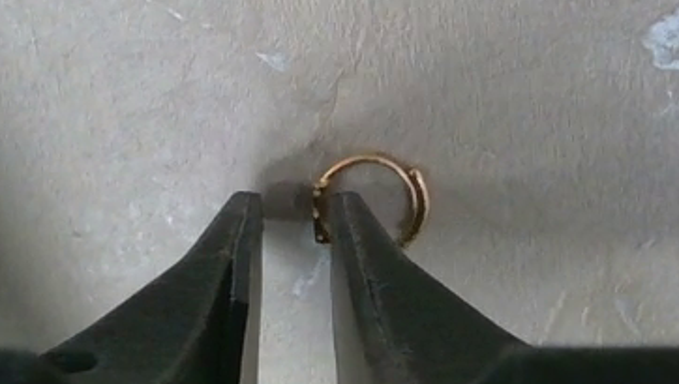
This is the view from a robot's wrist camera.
Q: What's the 3D distance point (96, 180) to point (203, 304)?
A: 71 millimeters
Q: Which lies at a shorter distance from the camera: point (203, 304) or point (651, 371)?
A: point (651, 371)
Q: Note to self: check how much farther point (40, 310) is from the camera than point (526, 90).
A: 24 millimeters
Q: depth of point (533, 163)
A: 149 millimeters
Q: Tell me how far into the scene point (96, 180) sits, measured from the camera.
A: 155 millimeters
Q: Tell me how far into the scene point (194, 113) sits, measured from the camera.
A: 148 millimeters
Q: Distance of point (651, 371) relative to point (526, 90)?
A: 113 millimeters
